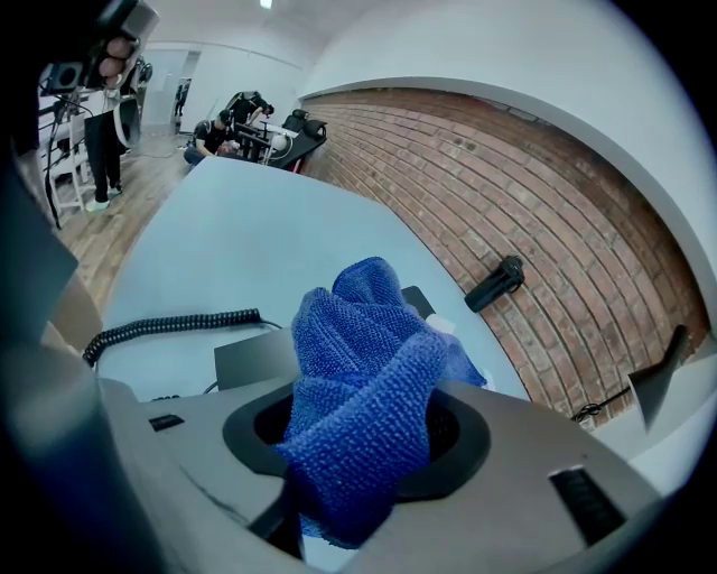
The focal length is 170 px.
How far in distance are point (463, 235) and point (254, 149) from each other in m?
1.327

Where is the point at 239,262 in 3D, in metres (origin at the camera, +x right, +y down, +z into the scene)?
(-0.156, -0.029, 0.192)

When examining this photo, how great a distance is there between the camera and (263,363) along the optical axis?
10.5 centimetres

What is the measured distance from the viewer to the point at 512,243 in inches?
16.89

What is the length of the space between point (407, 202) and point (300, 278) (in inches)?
28.07

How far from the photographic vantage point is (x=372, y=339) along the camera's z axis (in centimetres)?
7.9

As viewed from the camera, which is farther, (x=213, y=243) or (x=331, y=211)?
(x=331, y=211)

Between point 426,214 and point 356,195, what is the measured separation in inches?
12.25

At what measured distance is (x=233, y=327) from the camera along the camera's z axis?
0.142m

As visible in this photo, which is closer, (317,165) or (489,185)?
(489,185)

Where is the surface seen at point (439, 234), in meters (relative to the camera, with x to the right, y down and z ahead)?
(0.322, -0.203, 0.632)

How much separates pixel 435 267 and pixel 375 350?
56.0 cm

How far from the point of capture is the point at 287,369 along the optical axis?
0.106 m

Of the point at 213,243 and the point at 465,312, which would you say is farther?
the point at 465,312

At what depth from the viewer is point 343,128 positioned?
119.2 centimetres

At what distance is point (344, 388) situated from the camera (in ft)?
0.208

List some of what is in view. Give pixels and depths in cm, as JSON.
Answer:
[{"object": "flat dark telephone", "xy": [253, 359], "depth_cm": 10.5}]

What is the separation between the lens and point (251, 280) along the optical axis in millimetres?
186
